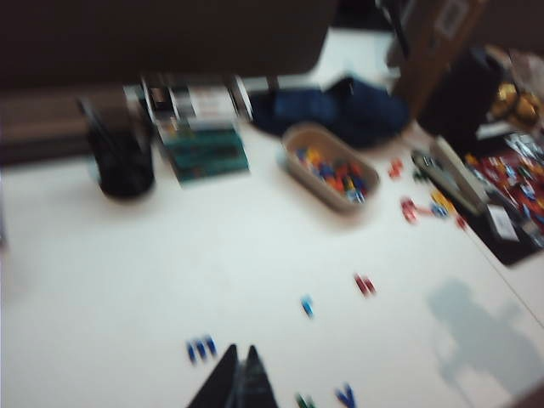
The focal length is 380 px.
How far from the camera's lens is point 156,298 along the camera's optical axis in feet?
1.725

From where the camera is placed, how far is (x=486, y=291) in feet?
2.125

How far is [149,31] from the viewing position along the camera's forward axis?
0.654m

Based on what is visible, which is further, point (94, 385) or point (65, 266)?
point (65, 266)

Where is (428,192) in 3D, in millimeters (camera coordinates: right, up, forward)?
(299, 25, 774)

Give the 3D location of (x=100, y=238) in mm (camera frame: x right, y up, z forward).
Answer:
(-260, -49, 564)

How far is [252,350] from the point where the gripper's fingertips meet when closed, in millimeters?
427

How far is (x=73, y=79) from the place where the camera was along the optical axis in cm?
66.6

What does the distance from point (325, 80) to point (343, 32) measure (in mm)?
265

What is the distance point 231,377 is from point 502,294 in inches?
27.27

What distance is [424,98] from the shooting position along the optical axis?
2.648ft

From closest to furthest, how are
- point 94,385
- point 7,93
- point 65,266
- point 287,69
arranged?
point 94,385
point 65,266
point 7,93
point 287,69

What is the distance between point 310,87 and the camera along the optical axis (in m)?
0.783

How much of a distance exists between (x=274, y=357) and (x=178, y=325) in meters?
0.134

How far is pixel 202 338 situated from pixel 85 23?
0.510 metres

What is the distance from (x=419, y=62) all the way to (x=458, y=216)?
0.310 meters

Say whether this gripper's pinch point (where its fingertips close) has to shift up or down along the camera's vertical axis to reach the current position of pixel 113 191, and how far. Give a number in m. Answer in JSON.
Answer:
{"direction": "up", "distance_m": 0.059}

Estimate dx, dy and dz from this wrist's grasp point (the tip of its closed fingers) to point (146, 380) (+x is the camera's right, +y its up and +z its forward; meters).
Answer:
(-0.149, -0.171, 0.368)

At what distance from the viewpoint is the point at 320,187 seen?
2.224 ft

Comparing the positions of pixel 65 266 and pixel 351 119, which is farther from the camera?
pixel 351 119

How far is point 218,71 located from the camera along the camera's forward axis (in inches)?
30.53

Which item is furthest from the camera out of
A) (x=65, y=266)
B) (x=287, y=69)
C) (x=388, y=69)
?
(x=388, y=69)

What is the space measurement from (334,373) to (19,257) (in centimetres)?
45.0

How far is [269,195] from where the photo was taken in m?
0.683

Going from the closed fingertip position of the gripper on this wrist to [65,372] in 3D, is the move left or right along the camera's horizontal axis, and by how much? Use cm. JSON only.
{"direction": "left", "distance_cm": 24.0}

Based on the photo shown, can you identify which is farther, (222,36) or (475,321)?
(222,36)

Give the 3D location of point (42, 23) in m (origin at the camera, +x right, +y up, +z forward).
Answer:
(-0.355, 0.272, 0.578)
